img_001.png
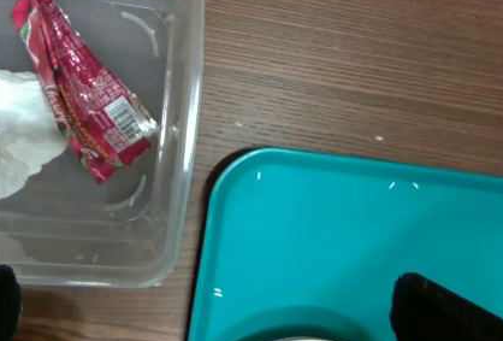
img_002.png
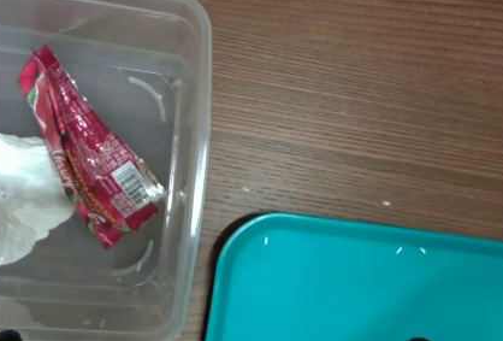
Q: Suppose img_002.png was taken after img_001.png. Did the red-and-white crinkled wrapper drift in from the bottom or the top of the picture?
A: the top
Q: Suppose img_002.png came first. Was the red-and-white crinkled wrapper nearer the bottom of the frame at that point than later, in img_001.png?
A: yes
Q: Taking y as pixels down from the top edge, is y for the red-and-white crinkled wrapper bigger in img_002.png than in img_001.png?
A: yes
